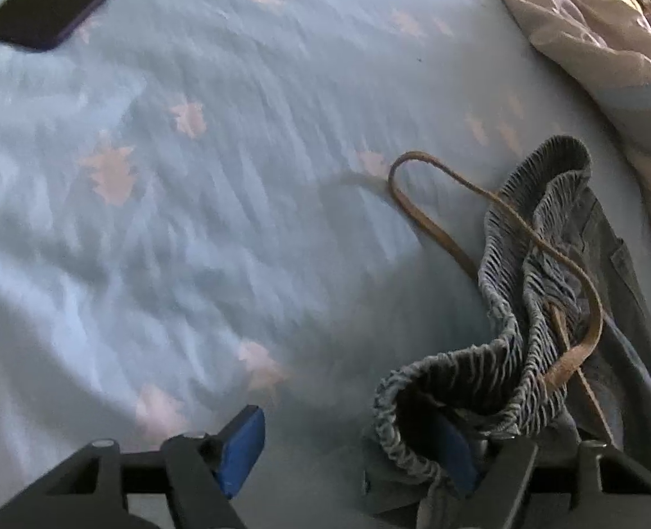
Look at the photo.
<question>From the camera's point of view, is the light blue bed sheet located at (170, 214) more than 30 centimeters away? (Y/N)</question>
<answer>N.</answer>
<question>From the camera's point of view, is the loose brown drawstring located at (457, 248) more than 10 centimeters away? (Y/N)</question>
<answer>Y.</answer>
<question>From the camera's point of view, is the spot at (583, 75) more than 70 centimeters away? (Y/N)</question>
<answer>N.</answer>
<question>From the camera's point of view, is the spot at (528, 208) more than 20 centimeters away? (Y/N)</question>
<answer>Y.</answer>
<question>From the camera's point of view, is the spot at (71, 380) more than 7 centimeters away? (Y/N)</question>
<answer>Y.</answer>
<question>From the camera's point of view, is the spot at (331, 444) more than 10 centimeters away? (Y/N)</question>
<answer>Y.</answer>
